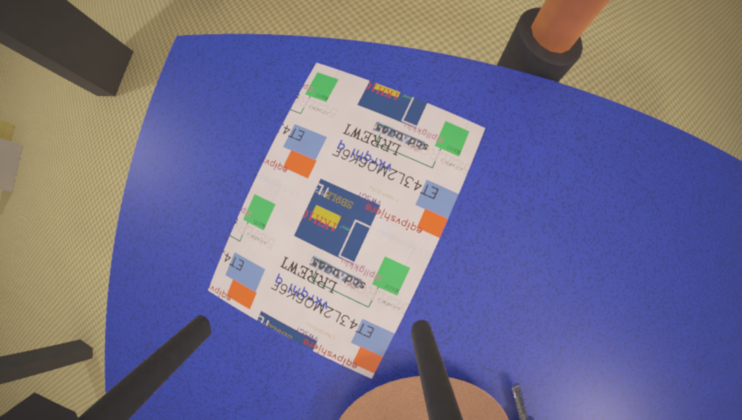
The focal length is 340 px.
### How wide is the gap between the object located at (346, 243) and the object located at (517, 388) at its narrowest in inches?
6

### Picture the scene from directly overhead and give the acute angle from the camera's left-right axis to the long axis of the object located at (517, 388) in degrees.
72

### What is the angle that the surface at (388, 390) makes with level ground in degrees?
32

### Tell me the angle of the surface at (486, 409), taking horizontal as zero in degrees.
32

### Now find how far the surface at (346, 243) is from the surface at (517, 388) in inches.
9

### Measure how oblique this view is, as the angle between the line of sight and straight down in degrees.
8

